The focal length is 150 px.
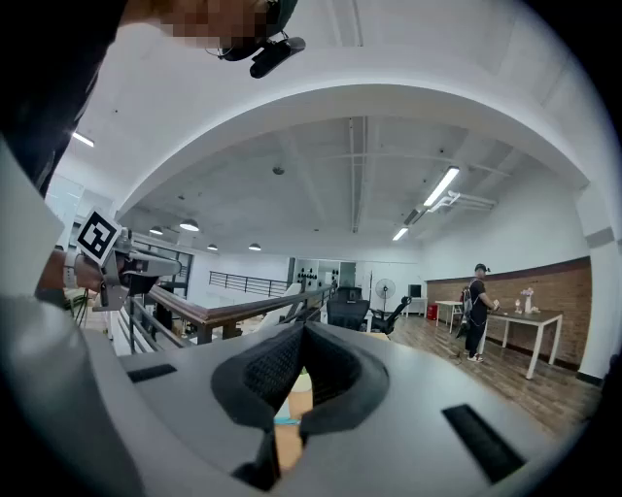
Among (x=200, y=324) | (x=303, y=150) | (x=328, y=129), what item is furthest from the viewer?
(x=303, y=150)

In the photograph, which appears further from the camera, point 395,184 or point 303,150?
point 395,184

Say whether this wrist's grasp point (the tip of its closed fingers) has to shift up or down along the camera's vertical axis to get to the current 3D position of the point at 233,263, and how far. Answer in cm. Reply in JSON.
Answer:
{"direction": "down", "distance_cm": 53.2}

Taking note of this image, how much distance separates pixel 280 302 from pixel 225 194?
409.2cm

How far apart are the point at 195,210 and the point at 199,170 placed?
2125 mm

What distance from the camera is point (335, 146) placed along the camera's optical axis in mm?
2255

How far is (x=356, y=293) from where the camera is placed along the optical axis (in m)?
1.534

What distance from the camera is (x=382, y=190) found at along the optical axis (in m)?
3.220

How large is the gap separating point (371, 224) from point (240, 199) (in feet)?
15.107

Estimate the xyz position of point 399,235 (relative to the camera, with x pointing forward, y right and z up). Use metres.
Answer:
(4.204, 2.918, 0.469)

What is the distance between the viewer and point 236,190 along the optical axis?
3731 mm

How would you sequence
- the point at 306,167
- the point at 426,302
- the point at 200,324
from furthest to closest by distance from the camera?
1. the point at 426,302
2. the point at 306,167
3. the point at 200,324

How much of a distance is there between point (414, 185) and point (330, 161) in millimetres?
2015

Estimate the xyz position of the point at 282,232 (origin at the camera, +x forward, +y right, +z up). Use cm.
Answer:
(607.1, -109.2, 74.2)

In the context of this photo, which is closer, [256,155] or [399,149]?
[399,149]

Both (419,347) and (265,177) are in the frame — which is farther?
(265,177)

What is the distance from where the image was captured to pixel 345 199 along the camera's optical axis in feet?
12.664

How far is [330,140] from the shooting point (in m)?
2.142

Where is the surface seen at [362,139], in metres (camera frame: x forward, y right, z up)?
(1.929, 0.874, 1.775)

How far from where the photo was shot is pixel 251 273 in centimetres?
597.8

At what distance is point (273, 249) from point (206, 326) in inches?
220.31

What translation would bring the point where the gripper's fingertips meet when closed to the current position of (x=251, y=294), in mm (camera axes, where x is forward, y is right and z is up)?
(5829, -2450, -1872)

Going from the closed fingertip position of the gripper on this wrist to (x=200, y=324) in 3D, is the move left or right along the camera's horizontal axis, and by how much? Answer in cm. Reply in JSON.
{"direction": "left", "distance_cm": 42.4}

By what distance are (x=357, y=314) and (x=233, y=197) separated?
4425 millimetres

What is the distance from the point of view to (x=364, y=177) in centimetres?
270.5

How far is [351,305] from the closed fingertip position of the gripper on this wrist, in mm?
1608

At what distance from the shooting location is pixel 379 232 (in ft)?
17.719
